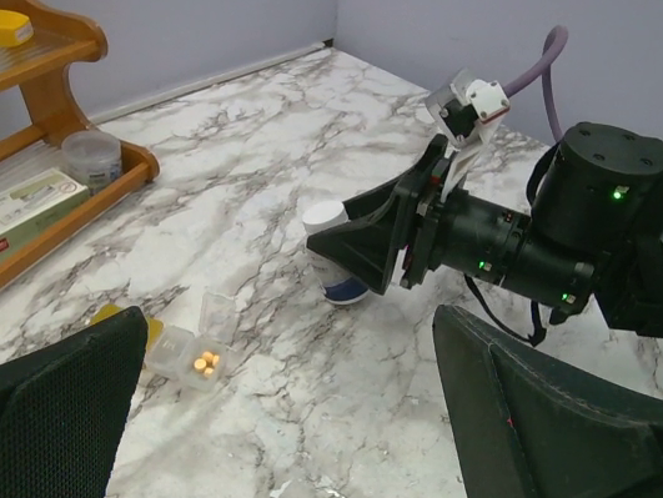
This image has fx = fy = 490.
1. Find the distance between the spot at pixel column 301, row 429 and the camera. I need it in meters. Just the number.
0.372
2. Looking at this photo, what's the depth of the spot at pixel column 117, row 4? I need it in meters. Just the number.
0.634
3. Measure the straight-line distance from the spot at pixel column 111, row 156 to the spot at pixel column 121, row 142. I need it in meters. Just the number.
0.038
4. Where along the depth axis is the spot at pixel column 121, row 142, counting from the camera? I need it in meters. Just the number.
0.556
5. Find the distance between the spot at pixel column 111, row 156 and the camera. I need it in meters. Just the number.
0.524
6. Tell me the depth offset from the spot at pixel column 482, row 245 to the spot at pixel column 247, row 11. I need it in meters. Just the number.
0.451
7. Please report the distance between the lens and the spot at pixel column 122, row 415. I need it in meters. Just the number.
0.127
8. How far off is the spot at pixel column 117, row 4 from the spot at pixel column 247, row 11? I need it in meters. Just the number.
0.226
